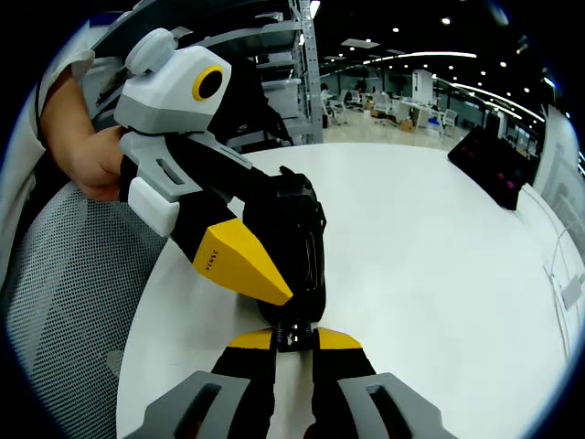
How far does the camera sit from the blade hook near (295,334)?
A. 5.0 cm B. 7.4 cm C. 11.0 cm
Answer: C
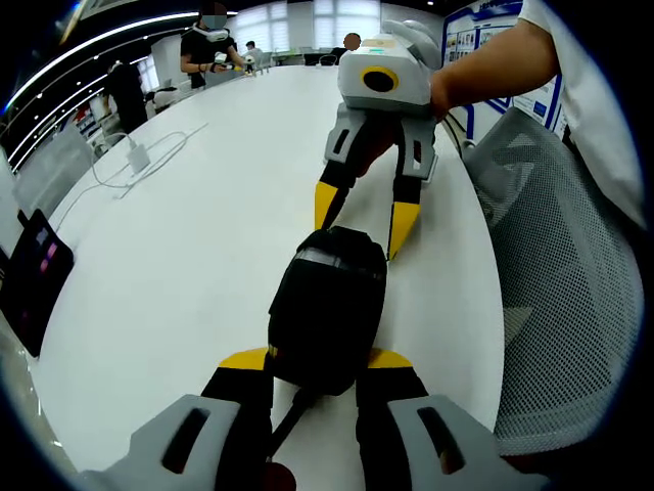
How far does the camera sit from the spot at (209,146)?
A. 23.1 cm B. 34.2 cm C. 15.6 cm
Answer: B
